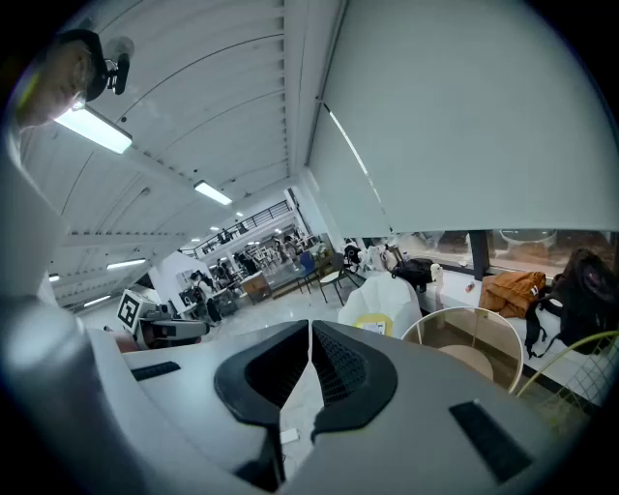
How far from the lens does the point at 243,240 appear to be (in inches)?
173.63

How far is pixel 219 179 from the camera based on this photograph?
2309 mm

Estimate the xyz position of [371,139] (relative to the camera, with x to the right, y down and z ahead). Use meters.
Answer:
(0.518, -0.958, 1.049)

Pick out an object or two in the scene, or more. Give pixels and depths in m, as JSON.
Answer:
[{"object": "sofa", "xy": [387, 296], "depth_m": 1.127}]

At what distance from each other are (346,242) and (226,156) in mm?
2731

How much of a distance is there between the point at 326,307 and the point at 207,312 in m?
3.530

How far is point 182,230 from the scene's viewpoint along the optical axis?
3213mm

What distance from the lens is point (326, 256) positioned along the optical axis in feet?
10.357

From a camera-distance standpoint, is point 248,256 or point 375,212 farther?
point 248,256

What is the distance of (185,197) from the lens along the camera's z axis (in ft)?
7.087

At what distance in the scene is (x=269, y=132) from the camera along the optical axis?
1874mm

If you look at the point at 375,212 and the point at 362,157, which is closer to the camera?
the point at 362,157

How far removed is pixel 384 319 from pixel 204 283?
175.96 inches

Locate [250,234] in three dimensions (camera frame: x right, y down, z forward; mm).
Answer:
(-1950, -479, 4438)

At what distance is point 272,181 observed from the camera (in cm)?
357.6

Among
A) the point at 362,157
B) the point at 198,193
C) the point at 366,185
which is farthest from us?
the point at 198,193

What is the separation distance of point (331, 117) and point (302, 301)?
117.63 inches

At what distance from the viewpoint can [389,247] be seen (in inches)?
59.93
